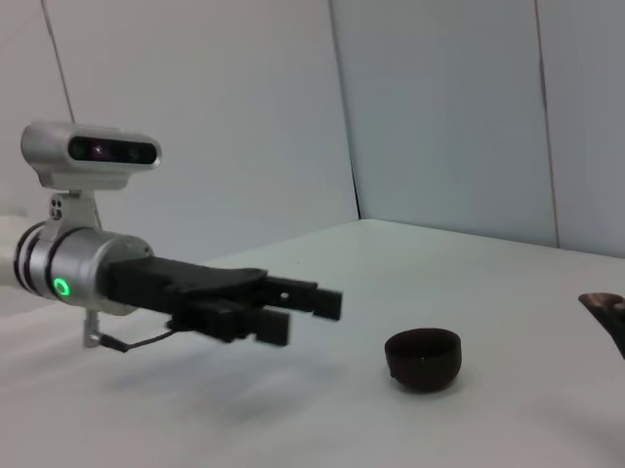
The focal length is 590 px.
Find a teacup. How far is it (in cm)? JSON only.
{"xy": [422, 358], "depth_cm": 40.5}
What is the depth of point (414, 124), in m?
0.820
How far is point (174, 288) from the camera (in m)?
0.387
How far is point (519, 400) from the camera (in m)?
0.398
